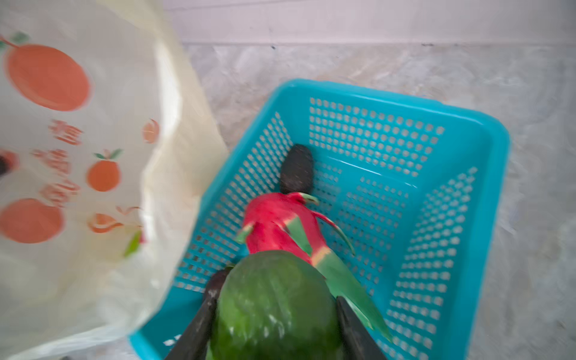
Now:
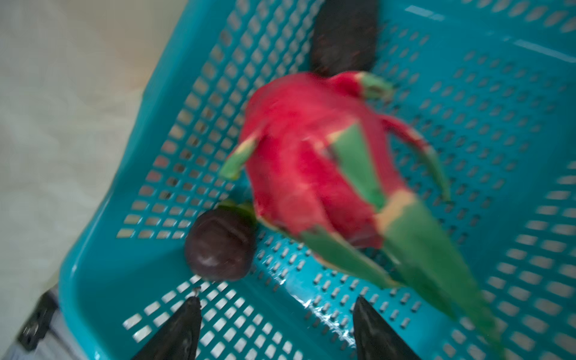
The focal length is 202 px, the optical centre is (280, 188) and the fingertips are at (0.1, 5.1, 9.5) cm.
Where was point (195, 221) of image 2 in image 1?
[210, 277]
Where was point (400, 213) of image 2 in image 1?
[322, 257]
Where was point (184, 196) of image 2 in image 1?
[205, 259]
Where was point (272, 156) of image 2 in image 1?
[260, 232]
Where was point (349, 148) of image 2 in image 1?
[294, 227]
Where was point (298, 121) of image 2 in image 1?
[272, 215]
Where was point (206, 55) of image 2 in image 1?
[229, 182]
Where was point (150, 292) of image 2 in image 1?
[177, 327]
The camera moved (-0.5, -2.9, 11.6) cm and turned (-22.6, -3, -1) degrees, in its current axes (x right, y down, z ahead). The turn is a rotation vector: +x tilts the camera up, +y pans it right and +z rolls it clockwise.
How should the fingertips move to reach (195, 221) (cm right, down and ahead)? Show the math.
Match in image 1: (210, 277)
Lens distortion: small
With the camera's turn undone = (210, 277) rotated by (22.6, 3, 1) degrees = (226, 190)
Disparity in x = 226 − 195 = 31 px
Pixels from centre = 226 − 280 = -54 px
Depth = (focal length × move right − pixels from centre × move ahead) ÷ disparity = (202 × (-0.5) − (-54) × 11.6) ÷ 31 = (-101 − (-626.4)) ÷ 31 = 525.4 ÷ 31 = 16.9 cm
Right of the camera ≈ -7.1 cm
Down from the camera ≈ 2.6 cm
From the fingertips = (right, down, depth) − fingertips = (-7.1, 2.6, 16.9) − (0.1, 5.1, 9.5) = (-7.2, -2.5, 7.4) cm
Is that point where the fingertips would close? no
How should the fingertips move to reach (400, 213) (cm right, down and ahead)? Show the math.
Match in image 1: (322, 257)
Lens distortion: small
With the camera's turn undone = (322, 257) rotated by (22.6, 3, 1) degrees = (330, 176)
Disparity in x = 330 − 400 = -70 px
Pixels from centre = 330 − 280 = 50 px
Depth = (focal length × move right − pixels from centre × move ahead) ÷ disparity = (202 × (-0.5) − 50 × 11.6) ÷ (-70) = (-101 − 580) ÷ (-70) = -681 ÷ (-70) = 9.7 cm
Right of the camera = (x − centre x) × depth ÷ focal length = (400 − 280) × 9.7 ÷ 202 = 5.8 cm
Down from the camera = (y − centre y) × depth ÷ focal length = (213 − 188) × 9.7 ÷ 202 = 1.2 cm
From the fingertips = (right, down, depth) − fingertips = (5.8, 1.2, 9.7) − (0.1, 5.1, 9.5) = (5.7, -3.9, 0.2) cm
Is that point where the fingertips would close? no
